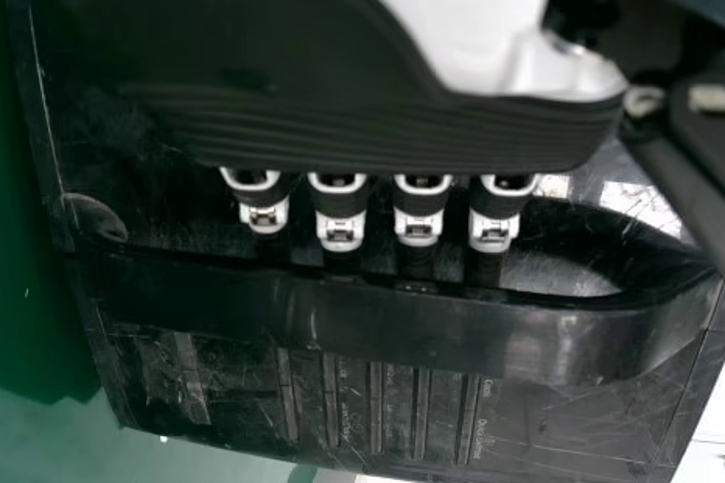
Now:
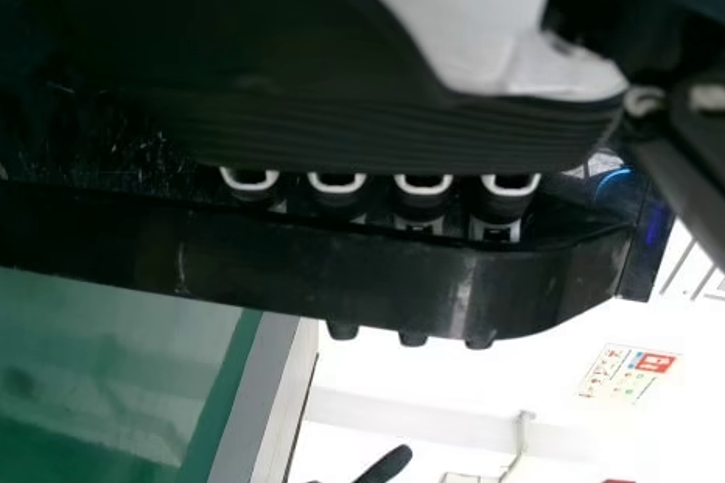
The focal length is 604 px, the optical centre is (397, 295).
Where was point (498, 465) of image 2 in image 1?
out of view
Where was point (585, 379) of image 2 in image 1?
out of view
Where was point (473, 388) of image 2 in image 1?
out of view
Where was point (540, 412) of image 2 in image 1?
out of view
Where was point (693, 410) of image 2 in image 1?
out of view
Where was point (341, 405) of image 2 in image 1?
out of view
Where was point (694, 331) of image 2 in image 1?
out of view
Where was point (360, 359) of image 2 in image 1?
out of view
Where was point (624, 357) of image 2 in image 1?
out of view
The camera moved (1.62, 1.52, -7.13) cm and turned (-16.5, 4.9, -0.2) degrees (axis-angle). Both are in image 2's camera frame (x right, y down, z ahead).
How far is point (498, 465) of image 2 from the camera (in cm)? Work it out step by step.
Match in image 1: out of view, so can't triangulate
Depth by eye ≈ 118.8 cm
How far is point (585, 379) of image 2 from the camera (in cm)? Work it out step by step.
Match in image 1: out of view, so can't triangulate
Depth by eye ≈ 101.6 cm
